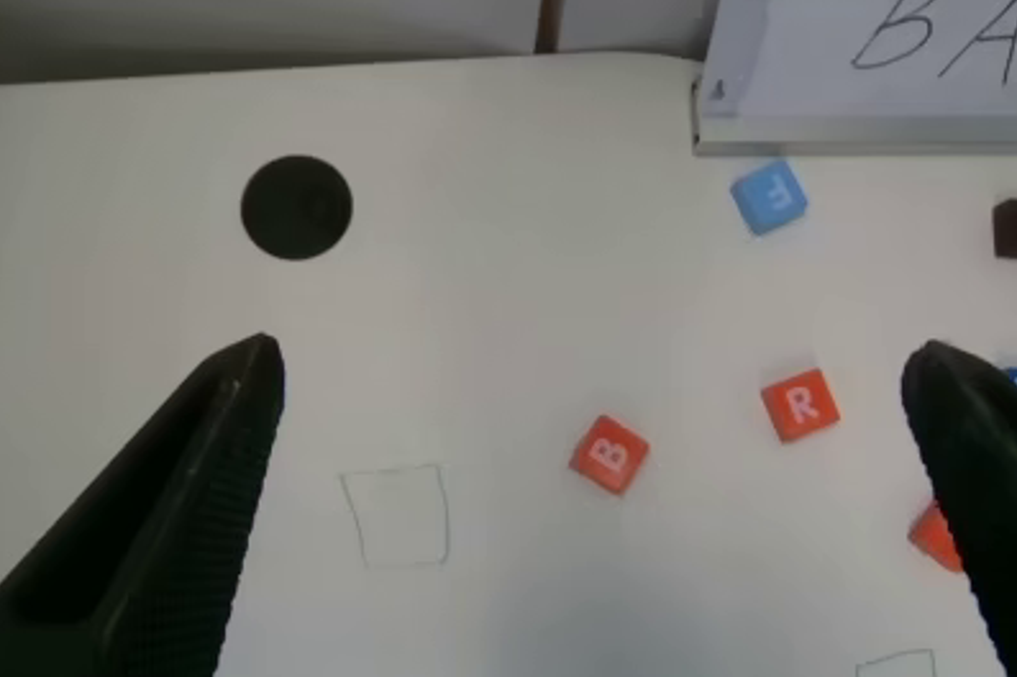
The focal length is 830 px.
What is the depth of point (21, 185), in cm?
43.4
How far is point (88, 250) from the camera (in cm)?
43.1
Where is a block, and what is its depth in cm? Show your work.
Position in the image: (769, 193)
Edges: (741, 212), (799, 183)
Size in pixels = √((799 − 741)² + (212 − 183)²) = 65 px
Physical size ≈ 3.5 cm
Depth = focal length × physical size ÷ size in pixels = 830 × 3.5 ÷ 65 = 44.7 cm
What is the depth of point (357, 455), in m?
0.42
